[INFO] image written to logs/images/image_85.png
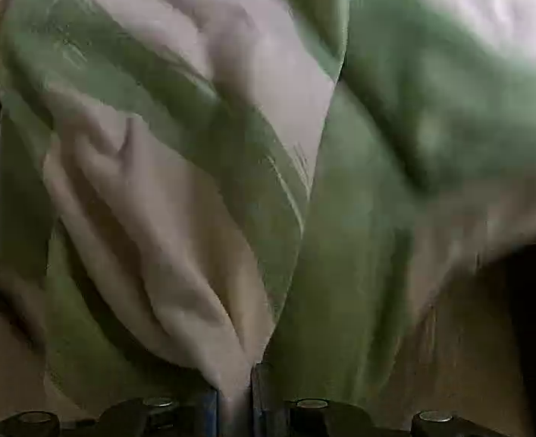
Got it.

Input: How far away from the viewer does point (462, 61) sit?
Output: 18.1 centimeters
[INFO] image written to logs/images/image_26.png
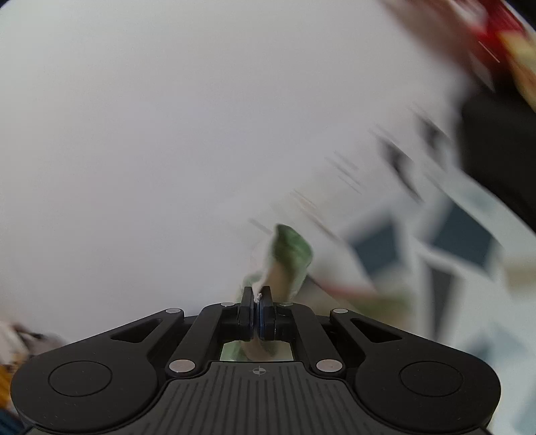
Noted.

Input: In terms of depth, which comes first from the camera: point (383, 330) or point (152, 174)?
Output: point (383, 330)
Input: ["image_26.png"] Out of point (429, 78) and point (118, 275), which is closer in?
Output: point (429, 78)
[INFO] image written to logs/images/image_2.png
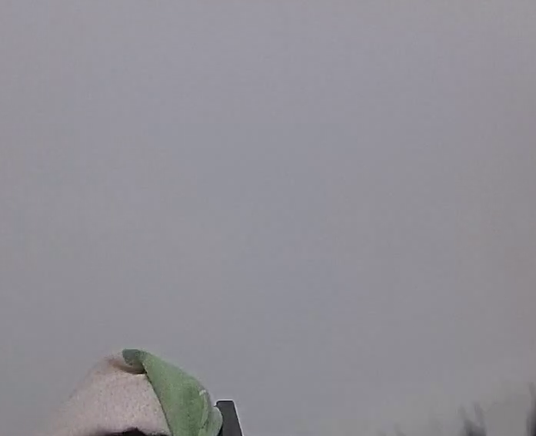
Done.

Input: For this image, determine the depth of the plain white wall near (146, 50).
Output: 45.1 centimeters
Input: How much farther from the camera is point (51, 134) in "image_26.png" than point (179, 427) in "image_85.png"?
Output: 22.7 centimeters
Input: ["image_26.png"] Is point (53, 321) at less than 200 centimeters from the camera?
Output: yes
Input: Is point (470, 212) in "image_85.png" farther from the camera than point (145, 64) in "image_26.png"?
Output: no
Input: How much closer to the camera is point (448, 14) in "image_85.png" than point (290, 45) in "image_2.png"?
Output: 28.7 centimeters
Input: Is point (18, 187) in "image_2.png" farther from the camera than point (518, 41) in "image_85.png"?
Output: yes
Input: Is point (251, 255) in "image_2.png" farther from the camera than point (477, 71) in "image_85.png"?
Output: yes
